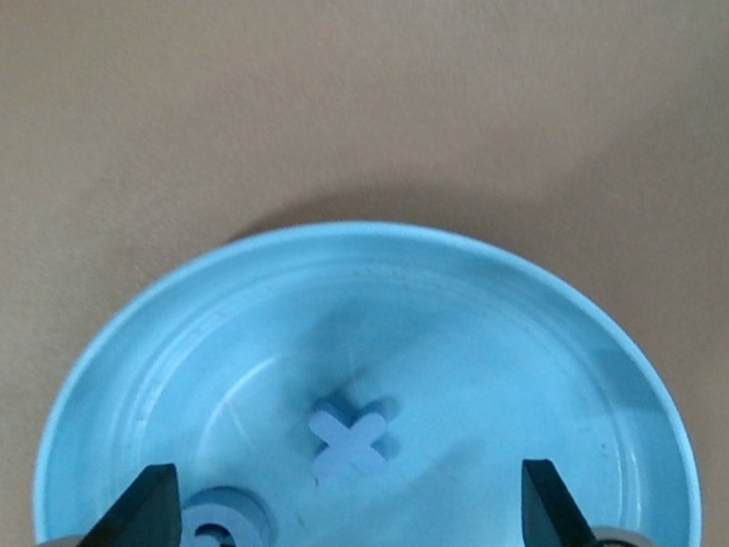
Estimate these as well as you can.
The plate at pixel 506,333 is at a depth of 17.3 centimeters.
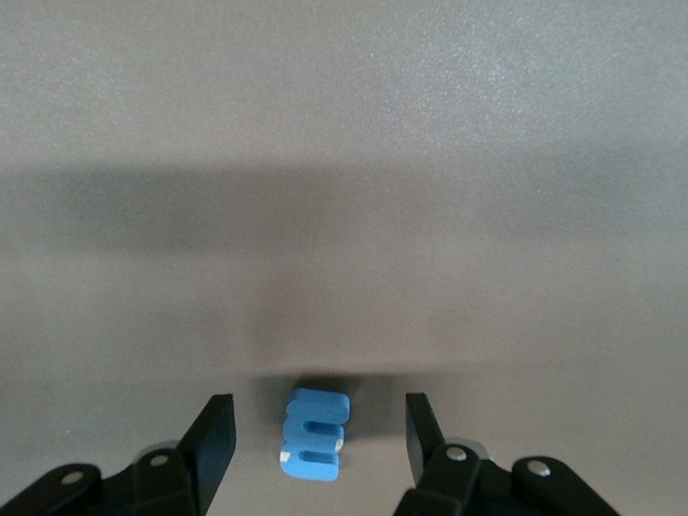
The blue E-shape at pixel 314,435 is at a depth of 15.6 centimeters.
